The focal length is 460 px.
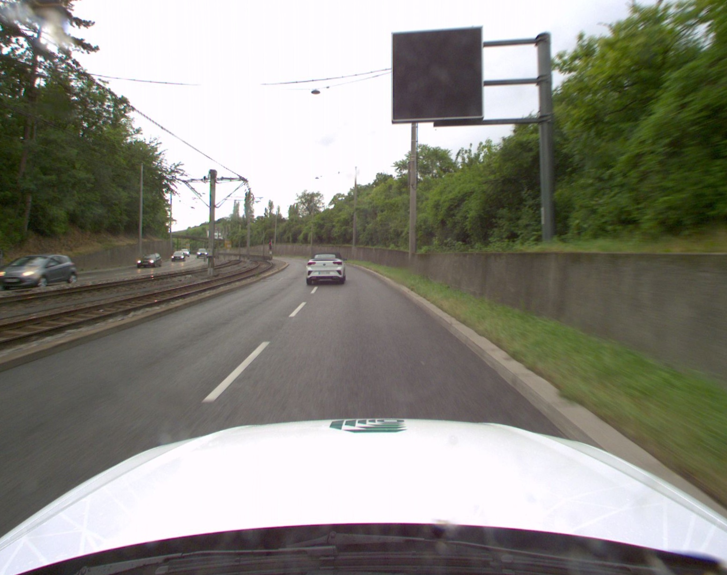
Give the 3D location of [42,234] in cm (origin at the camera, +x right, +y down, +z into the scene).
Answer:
(-2408, -397, 3378)

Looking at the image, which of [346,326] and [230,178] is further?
[230,178]

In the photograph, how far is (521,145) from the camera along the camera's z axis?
45.7 feet

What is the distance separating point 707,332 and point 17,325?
41.4 ft

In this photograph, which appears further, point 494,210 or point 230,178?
point 230,178

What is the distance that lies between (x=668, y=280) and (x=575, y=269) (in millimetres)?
2131

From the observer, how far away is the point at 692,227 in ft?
23.8

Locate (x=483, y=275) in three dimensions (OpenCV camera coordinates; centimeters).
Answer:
(310, -35, 1181)

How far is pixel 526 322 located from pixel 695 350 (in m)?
2.95

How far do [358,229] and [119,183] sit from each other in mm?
31102

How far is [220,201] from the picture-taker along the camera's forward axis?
30.1m

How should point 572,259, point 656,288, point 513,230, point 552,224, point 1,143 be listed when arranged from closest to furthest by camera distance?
point 656,288 < point 572,259 < point 552,224 < point 513,230 < point 1,143

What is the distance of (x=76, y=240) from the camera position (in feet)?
126

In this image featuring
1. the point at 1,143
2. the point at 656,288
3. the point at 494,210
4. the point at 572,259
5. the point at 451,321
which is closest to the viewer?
the point at 656,288

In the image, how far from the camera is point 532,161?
15.1 m

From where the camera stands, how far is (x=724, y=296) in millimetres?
4141

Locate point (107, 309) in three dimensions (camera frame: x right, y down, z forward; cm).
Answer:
(-765, 60, 1365)

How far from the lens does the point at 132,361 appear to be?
651 centimetres

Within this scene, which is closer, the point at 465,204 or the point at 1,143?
the point at 465,204

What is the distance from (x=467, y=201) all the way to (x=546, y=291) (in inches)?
376

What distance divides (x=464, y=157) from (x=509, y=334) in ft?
117

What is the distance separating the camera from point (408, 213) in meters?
28.1

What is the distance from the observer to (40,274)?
19.9m
